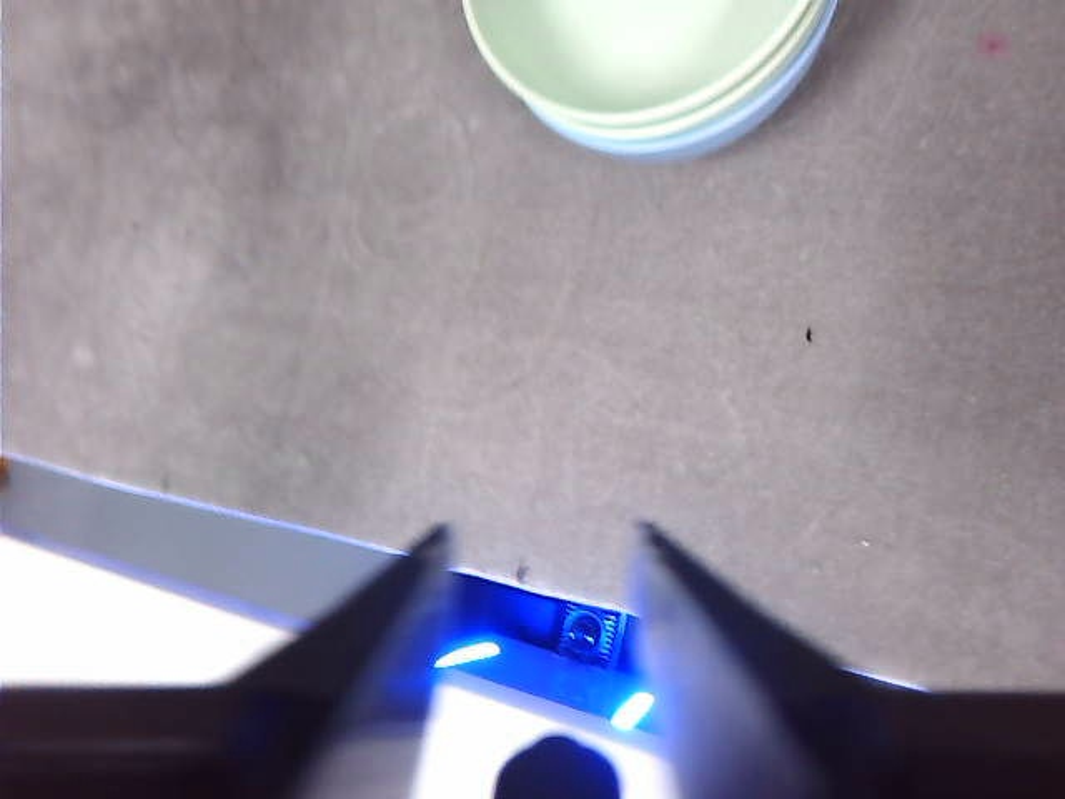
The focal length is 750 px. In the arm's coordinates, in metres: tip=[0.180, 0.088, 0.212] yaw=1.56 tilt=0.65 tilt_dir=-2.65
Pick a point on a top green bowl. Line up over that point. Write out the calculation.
Top green bowl: pixel (601, 62)
Spot straight below the gripper: (716, 557)
Offset right in the picture ≈ -0.040 m
Offset up in the picture ≈ 0.223 m
Picture right, in the arm's axes = (cos(yaw), sin(yaw)) = (cos(1.56), sin(1.56)) = (0.011, 1.000)
Picture up, in the arm's axes = (-sin(yaw), cos(yaw)) = (-1.000, 0.011)
Move = offset right × picture right + offset up × picture up = -0.040 × (0.011, 1.000) + 0.223 × (-1.000, 0.011) = (-0.223, -0.038) m
Target = tip + move = (0.180, 0.088) + (-0.223, -0.038) = (-0.043, 0.050) m
Length of the move = √((-0.223)² + (-0.038)²) = 0.226 m
Lined up before moving (within 0.02 m)? 0.226 ≥ 0.02, so no
